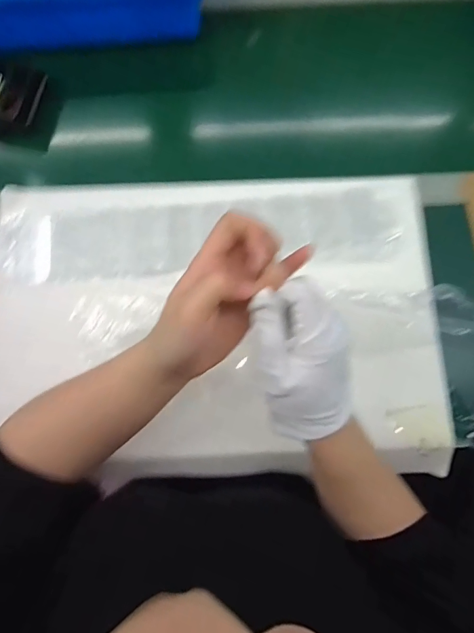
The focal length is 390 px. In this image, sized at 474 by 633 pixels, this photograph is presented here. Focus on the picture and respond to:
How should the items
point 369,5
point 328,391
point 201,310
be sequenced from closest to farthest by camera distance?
1. point 201,310
2. point 328,391
3. point 369,5

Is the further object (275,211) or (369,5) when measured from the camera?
(369,5)

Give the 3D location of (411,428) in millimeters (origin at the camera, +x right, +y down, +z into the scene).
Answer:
(205, 130, 465)

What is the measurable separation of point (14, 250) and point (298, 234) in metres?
0.362

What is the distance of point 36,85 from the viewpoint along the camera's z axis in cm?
51.3

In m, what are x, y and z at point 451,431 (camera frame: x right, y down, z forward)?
(0.248, 0.131, 0.460)

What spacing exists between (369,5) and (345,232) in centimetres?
47.1

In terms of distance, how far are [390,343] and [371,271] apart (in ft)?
0.301

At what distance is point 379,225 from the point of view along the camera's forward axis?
48.4 cm

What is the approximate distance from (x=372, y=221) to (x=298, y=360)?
0.954ft

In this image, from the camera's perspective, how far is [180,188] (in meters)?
0.497

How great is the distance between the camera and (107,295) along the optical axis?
478 mm

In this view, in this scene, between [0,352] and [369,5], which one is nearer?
[0,352]

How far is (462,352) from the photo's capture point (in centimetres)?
48.1

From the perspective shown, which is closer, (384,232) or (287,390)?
(287,390)

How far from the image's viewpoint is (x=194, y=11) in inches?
20.84

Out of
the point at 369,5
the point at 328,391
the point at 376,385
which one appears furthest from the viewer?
the point at 369,5

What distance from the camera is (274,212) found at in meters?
0.489

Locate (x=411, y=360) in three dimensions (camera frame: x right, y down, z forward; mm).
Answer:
(206, 50, 466)

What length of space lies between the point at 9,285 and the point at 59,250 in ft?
0.244

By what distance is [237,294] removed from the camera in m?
0.255

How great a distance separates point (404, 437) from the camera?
0.464 meters

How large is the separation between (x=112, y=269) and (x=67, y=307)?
7.2 centimetres
